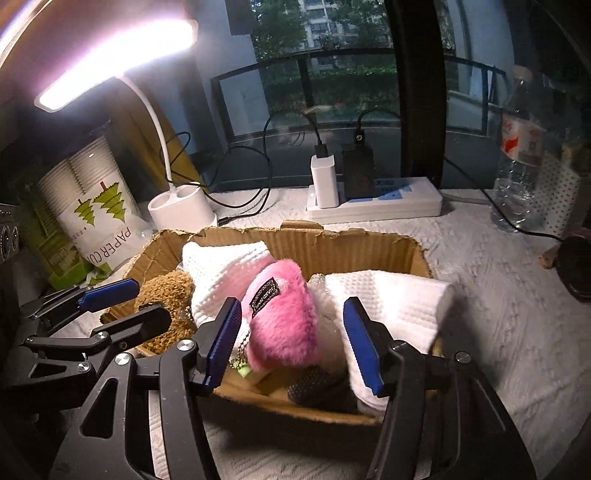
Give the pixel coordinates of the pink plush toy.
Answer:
(283, 314)

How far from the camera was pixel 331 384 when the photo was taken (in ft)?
0.437

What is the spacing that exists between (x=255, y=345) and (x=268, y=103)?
1.365ft

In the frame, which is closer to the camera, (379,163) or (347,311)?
(347,311)

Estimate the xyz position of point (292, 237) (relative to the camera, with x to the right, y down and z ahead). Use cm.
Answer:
(0.0, -0.4, 18.9)

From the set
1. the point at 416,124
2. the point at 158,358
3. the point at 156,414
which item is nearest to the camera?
the point at 158,358

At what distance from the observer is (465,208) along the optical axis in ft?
0.877

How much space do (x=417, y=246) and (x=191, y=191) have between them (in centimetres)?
30.7

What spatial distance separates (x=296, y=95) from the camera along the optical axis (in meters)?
0.362

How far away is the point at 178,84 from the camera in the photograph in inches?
13.24

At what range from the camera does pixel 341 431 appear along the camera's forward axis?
0.382ft

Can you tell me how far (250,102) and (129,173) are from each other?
299mm

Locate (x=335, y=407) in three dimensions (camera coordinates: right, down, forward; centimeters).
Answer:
(2.9, 11.2, 12.3)

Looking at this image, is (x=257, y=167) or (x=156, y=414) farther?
(x=257, y=167)

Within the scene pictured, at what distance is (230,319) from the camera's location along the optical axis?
0.099 metres

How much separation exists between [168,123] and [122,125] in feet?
0.321

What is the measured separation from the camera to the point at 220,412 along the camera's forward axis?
0.455 ft

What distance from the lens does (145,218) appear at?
406mm
